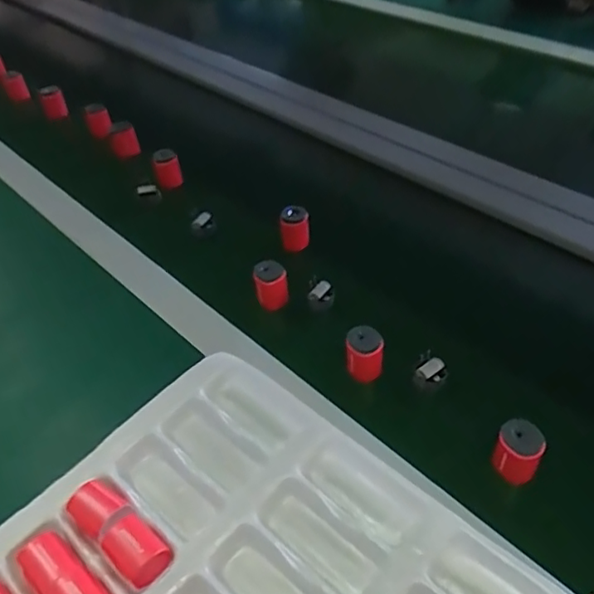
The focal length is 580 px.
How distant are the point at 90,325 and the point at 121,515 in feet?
0.936

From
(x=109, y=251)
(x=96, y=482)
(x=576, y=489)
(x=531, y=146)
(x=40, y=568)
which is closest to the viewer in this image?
(x=40, y=568)

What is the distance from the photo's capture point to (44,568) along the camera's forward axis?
0.367 metres

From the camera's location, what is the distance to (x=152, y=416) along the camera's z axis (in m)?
0.458

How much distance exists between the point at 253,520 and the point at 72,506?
0.126 meters

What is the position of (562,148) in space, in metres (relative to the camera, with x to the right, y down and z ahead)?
(0.475, -0.264, 1.037)

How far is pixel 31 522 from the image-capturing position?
0.403 meters

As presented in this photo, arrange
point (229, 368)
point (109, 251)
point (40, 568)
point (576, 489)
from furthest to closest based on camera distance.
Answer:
point (109, 251), point (576, 489), point (229, 368), point (40, 568)

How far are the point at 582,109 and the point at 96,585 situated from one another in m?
1.001

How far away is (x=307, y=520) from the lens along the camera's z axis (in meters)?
0.405

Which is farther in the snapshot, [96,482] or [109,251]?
[109,251]

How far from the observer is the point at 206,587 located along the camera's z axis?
0.368 metres

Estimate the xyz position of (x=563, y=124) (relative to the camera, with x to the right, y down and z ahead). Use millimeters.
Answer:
(468, -304, 1019)

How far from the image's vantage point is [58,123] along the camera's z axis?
86.1cm

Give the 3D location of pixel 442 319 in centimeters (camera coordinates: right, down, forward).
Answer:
(17.0, 2.7, 67.8)

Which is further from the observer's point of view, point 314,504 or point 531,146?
point 531,146

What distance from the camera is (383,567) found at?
0.382 m

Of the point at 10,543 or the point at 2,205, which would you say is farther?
the point at 2,205

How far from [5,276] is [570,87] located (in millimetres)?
915

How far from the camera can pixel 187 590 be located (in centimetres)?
37.0

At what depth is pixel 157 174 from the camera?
2.310ft

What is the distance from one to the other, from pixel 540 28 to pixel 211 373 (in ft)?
3.005

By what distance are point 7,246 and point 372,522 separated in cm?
48.2
